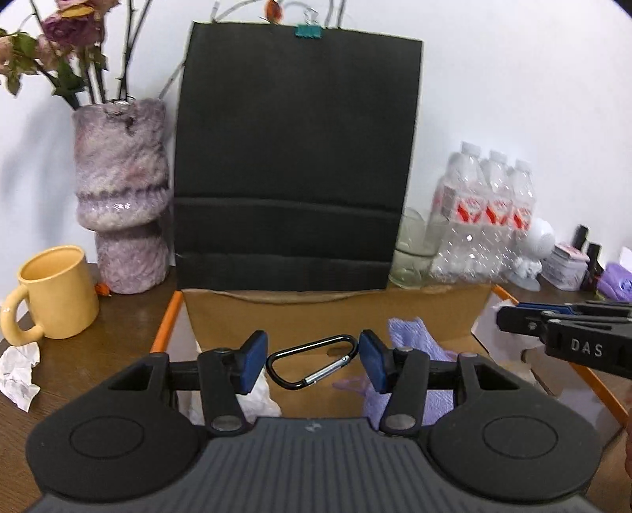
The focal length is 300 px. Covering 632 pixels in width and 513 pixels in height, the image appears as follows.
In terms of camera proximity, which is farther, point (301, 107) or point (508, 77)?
point (508, 77)

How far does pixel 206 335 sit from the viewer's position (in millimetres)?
249

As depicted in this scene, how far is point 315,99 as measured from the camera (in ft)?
0.874

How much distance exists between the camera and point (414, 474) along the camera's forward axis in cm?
4.2

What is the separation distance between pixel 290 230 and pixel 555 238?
0.499 metres

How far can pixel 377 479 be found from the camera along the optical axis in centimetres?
4.2

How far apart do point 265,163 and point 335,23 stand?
247mm

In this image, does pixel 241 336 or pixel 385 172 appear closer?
pixel 241 336

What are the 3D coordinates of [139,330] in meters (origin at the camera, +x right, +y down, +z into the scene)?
(-0.191, 0.072, 0.276)

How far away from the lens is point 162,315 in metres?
0.308

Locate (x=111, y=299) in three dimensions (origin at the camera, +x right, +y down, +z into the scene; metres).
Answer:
(-0.263, 0.045, 0.317)

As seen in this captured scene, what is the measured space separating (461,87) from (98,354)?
23.59 inches

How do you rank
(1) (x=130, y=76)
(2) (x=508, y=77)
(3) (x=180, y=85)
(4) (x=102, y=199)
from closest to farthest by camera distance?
(3) (x=180, y=85)
(4) (x=102, y=199)
(1) (x=130, y=76)
(2) (x=508, y=77)

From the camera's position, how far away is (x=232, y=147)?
27.7 centimetres

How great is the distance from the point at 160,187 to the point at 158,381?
30.5 cm

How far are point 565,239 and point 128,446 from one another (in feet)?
2.648

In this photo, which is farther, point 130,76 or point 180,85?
point 130,76

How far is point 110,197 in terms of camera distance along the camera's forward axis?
0.868ft

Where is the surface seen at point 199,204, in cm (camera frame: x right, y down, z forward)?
(-12.2, -6.5, 29.4)

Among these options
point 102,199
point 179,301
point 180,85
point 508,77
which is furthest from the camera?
point 508,77

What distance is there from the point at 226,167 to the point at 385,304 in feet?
0.683

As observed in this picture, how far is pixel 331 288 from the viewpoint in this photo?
1.142 ft

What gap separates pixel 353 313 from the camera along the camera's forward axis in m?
0.267
